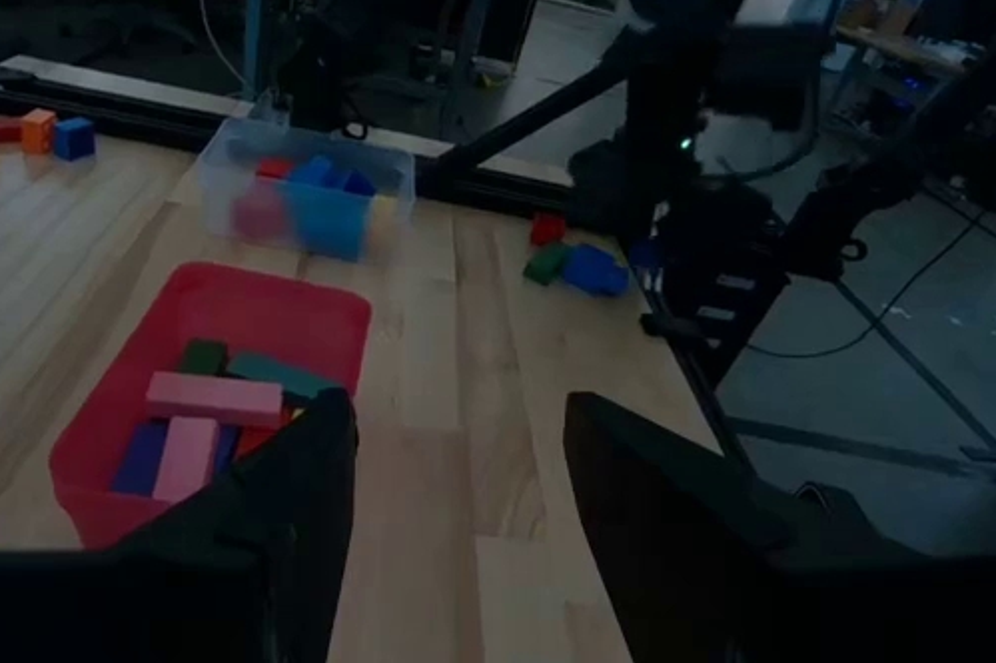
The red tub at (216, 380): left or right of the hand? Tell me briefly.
Left, I think.
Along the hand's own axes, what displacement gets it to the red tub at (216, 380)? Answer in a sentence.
Move the gripper 12.6 cm to the left, 11.3 cm down and 25.0 cm forward.
